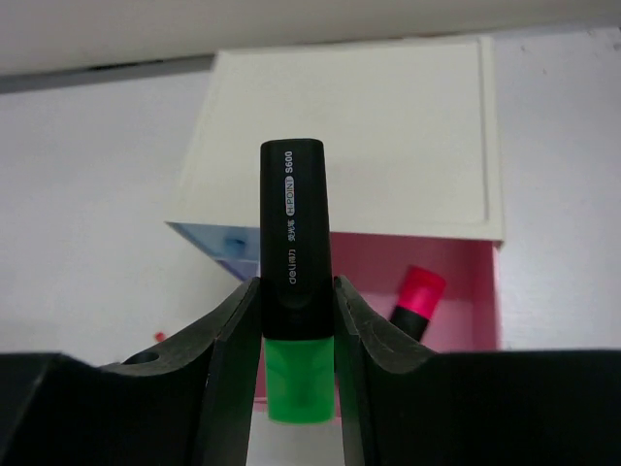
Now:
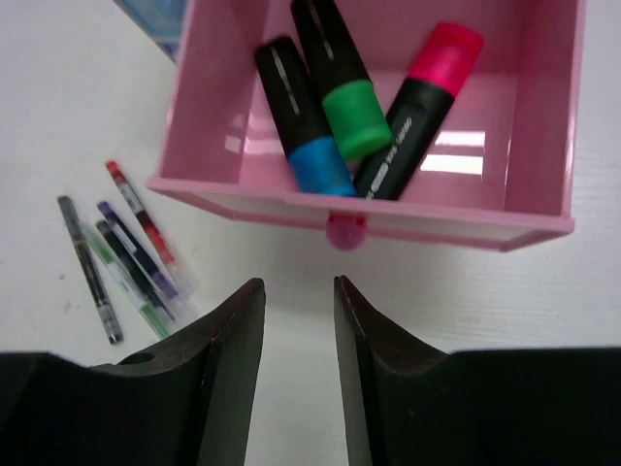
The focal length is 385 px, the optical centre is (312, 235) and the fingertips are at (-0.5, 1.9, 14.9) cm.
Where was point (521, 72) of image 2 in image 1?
[474, 302]
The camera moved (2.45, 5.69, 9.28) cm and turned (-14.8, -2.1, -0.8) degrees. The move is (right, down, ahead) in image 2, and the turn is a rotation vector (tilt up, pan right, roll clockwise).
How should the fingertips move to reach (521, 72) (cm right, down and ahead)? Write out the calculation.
Match in image 1: (474, 302)
Lens distortion: small
With the camera's turn undone = (474, 302) rotated by (14.8, 2.1, 0.8) degrees = (489, 204)
Disparity in y = 204 − 72 = 132 px
Pixels from centre = 204 − 235 = -31 px
Depth = (focal length × move down − pixels from centre × move ahead) ÷ disparity = (385 × 5.69 − (-31) × 9.28) ÷ 132 = (2190.65 − (-287.68)) ÷ 132 = 2478.33 ÷ 132 = 18.8 cm
Right of the camera ≈ 10.4 cm
Down from the camera ≈ -8.1 cm
From the fingertips = (right, down, depth) − fingertips = (10.4, -8.1, 18.8) − (-0.5, 1.9, 14.9) = (10.9, -10.0, 3.9) cm
Between the fingers? no
